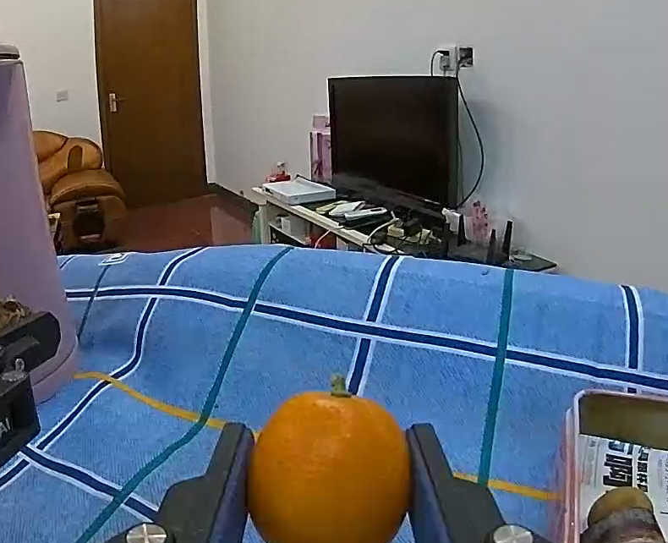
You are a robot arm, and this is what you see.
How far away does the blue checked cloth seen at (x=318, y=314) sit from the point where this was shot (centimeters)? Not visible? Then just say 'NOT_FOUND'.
32
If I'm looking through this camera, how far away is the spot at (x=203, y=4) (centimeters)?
399
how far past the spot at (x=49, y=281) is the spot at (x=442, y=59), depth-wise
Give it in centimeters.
142
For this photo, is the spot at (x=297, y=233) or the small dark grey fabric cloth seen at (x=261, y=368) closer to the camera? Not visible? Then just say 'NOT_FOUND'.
NOT_FOUND
